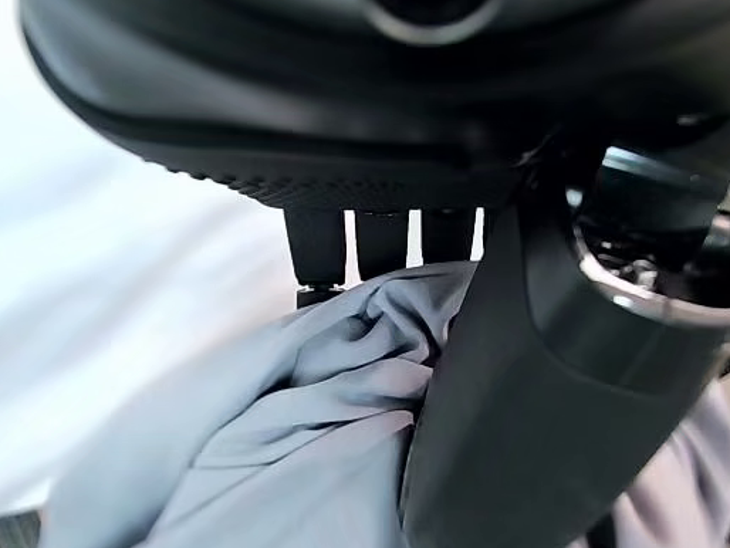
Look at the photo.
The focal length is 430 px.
Find the distance between the spot at x=7, y=48 and the camera. Give it in centimetres. Just the number.
Answer: 16.6
the camera and the spot at x=507, y=189 more than 10 cm apart?
Answer: nope
how far away is the spot at x=526, y=389 from the camera in this shot
Give it in centimetres. Just the number.
Answer: 6.6
Which would the camera see as farther away: the spot at x=225, y=172 or the spot at x=335, y=73?
Answer: spot at x=225, y=172
What distance is the spot at x=561, y=351 from the camera at? Give it in centimetres. Just the number.
Answer: 5.8
Depth of the spot at x=300, y=487 from the viewer? Give it in centimetres. Just the number.
Answer: 11.3
